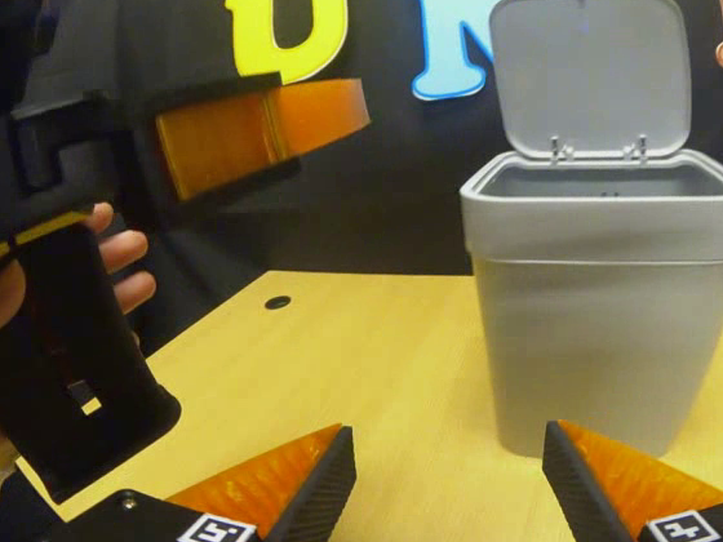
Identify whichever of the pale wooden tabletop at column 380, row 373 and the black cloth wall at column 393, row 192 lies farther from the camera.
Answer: black cloth wall
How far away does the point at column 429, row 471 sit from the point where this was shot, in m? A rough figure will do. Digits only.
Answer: 0.35
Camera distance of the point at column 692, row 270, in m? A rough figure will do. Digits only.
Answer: 0.19
